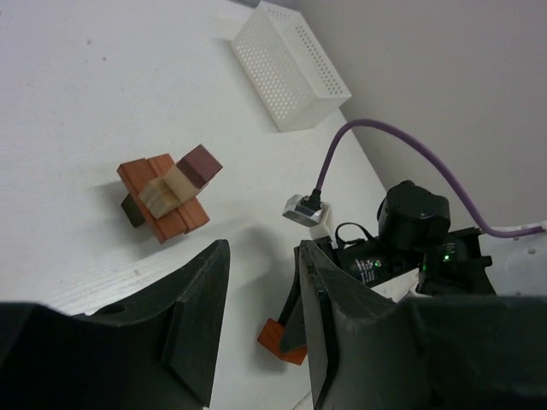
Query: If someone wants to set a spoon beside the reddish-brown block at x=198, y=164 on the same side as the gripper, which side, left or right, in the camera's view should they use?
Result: right
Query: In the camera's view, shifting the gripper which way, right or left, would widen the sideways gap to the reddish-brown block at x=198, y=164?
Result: right
